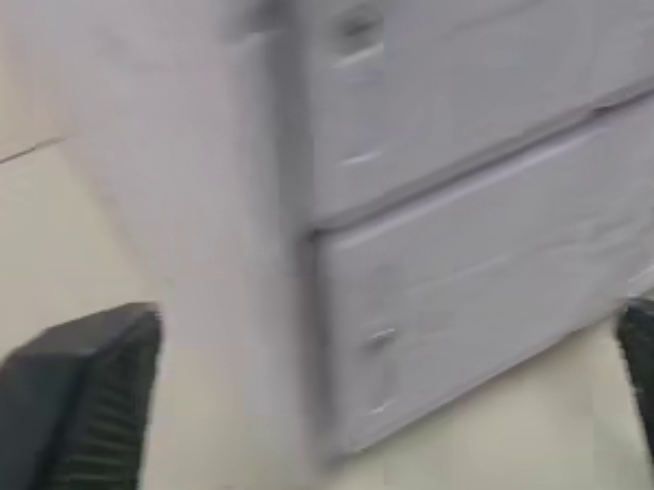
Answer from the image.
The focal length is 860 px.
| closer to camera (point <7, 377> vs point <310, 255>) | point <7, 377> |
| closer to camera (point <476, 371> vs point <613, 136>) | point <613, 136> |
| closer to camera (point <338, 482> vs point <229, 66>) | point <229, 66> |
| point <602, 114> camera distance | 13.0 centimetres |
